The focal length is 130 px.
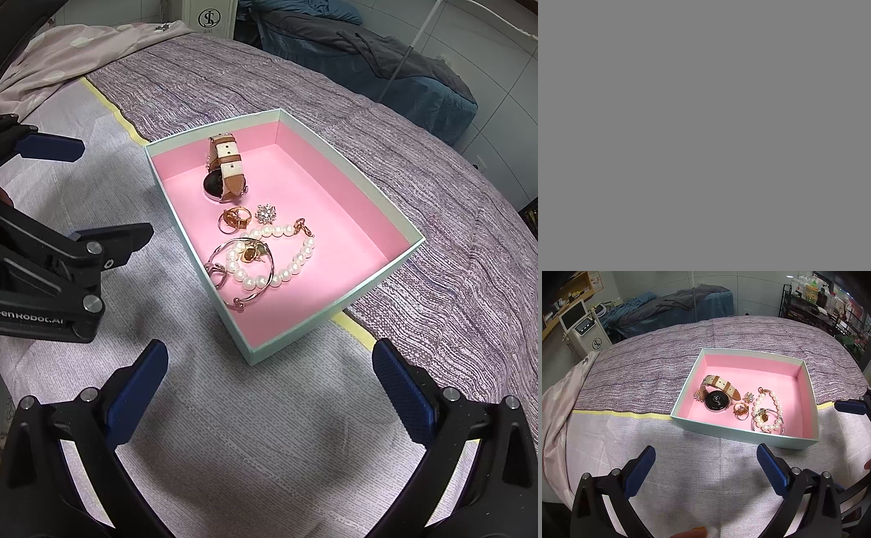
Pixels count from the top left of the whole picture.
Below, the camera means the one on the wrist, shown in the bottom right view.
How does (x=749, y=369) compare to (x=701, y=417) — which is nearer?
(x=701, y=417)

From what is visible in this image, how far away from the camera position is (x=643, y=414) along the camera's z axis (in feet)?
0.754

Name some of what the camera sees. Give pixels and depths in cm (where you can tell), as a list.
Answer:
- bedspread (645, 370): 29.5 cm
- white machine (596, 344)

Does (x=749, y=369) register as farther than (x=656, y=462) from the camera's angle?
Yes

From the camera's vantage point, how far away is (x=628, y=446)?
193 mm

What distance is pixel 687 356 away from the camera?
295mm

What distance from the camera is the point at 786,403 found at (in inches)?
7.45

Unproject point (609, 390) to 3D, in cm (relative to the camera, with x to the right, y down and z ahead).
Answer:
(-27.2, -5.3, 27.5)

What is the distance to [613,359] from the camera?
36.5 cm

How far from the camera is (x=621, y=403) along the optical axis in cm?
24.9

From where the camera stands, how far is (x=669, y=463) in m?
0.175

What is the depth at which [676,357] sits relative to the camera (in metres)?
0.306

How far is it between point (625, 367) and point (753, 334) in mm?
398

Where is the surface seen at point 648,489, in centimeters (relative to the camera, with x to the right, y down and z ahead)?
(-9.0, 12.4, 15.3)

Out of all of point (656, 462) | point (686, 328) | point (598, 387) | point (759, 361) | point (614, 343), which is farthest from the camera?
point (614, 343)

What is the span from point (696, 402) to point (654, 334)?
0.378 metres

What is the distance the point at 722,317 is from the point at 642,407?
17.08 inches

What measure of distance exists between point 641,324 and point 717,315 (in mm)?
738
